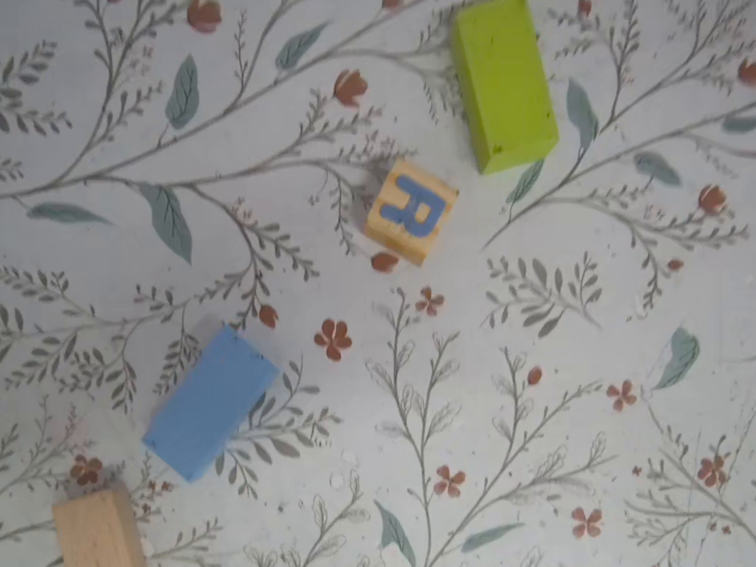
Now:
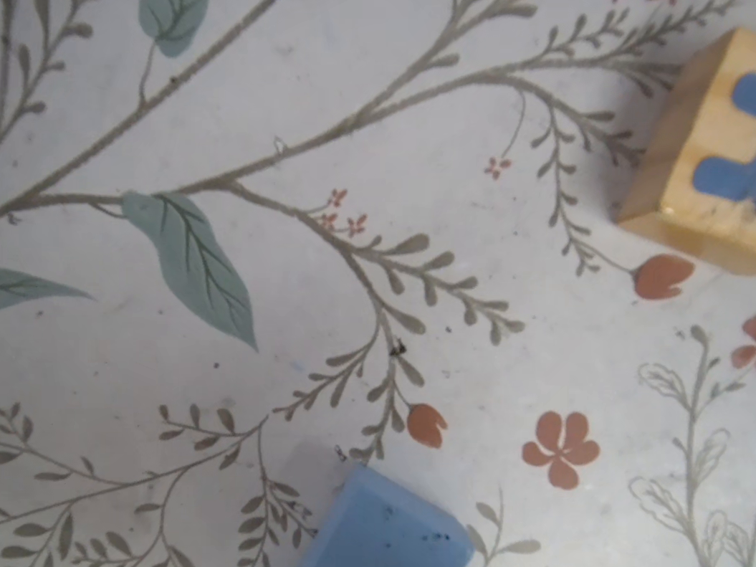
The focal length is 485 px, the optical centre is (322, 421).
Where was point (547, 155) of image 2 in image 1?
[335, 199]
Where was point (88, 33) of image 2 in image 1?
[141, 112]
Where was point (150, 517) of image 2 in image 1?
[118, 343]
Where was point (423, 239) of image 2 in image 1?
[277, 226]
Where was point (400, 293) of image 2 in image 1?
[263, 249]
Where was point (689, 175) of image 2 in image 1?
[378, 210]
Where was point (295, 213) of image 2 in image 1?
[220, 204]
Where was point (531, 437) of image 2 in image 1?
[319, 330]
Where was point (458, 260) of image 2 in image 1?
[292, 238]
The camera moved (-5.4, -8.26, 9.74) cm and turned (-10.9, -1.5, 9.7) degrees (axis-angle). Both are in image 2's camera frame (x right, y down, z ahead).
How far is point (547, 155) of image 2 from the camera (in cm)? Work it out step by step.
Same point in image 1: (335, 199)
Lens distortion: small, but non-square pixels can throw off triangulation
Depth ≈ 9.9 cm
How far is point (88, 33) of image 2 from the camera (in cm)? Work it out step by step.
Same point in image 1: (141, 112)
Lens distortion: small, but non-square pixels can throw off triangulation
Depth ≈ 10.0 cm
